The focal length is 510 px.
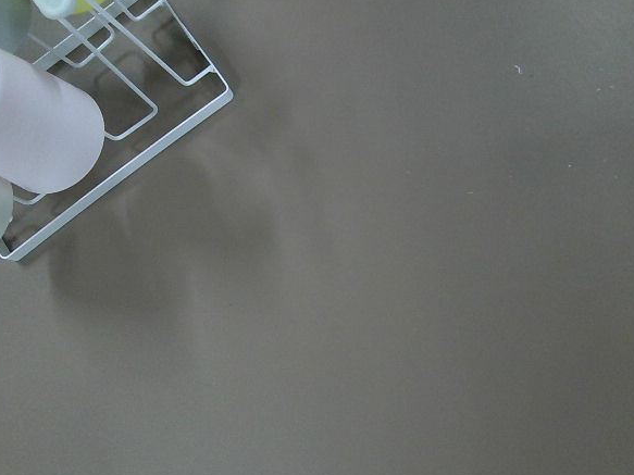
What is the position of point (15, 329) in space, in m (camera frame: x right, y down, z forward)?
(-0.244, 0.075, 0.408)

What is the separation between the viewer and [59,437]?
38.9 cm

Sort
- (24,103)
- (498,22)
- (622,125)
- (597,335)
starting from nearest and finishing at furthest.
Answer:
(24,103) → (597,335) → (622,125) → (498,22)

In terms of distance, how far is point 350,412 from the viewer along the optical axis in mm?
365

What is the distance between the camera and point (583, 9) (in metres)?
0.395

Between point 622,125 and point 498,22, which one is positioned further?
point 498,22

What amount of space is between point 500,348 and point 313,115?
0.227 m

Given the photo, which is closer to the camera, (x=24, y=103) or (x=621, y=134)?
(x=24, y=103)

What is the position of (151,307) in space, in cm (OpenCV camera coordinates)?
(-13.0, 5.5, 39.7)

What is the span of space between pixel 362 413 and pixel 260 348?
8.9cm

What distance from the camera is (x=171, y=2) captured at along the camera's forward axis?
442mm

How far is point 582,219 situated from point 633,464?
0.559 ft

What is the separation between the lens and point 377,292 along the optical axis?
0.377m

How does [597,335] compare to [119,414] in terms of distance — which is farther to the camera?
[119,414]

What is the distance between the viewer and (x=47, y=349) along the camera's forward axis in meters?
0.402

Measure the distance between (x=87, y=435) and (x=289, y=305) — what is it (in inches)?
7.27

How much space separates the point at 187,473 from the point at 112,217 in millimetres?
208

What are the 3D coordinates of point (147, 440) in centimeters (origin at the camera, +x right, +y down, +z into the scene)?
(-12.8, 15.3, 38.0)

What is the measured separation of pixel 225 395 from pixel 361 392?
102mm

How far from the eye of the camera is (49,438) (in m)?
0.389

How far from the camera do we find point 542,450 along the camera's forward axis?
1.134 feet

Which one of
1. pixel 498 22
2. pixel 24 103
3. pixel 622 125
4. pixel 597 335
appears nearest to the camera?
pixel 24 103

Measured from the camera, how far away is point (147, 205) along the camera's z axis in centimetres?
41.2
